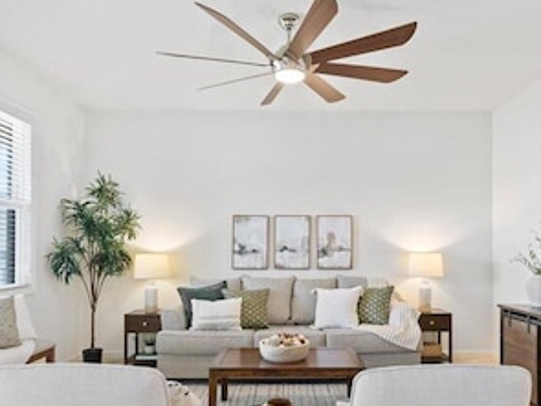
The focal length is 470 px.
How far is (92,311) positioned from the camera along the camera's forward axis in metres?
5.23

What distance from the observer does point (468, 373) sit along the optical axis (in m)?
1.36

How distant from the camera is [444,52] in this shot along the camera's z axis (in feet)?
13.0

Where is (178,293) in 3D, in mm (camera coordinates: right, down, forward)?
(-979, 1012, 5136)

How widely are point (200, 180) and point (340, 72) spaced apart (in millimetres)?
2812

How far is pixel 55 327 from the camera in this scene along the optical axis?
16.3 ft

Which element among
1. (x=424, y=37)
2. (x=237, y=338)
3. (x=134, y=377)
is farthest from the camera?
(x=237, y=338)

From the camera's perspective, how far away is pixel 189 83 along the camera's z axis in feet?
15.9

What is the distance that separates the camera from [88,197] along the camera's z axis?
573 cm

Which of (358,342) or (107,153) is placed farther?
(107,153)

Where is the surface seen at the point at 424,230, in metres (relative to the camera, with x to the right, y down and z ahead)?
(1.88, 0.35, 5.50)

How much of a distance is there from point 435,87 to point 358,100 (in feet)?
2.79

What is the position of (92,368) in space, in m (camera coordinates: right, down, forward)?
(-0.54, 0.52, 1.44)

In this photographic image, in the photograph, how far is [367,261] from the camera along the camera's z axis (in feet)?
18.1

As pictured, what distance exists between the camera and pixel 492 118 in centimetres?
557

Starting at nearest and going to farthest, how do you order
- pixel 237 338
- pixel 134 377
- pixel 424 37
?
pixel 134 377
pixel 424 37
pixel 237 338

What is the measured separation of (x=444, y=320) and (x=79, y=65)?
14.1 feet

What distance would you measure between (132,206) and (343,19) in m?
3.39

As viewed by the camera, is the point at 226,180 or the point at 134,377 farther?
the point at 226,180

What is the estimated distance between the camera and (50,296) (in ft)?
16.2

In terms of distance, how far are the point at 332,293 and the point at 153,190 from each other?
2.48 meters

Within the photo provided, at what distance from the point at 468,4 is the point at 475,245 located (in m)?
3.09

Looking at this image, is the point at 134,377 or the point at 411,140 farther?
the point at 411,140
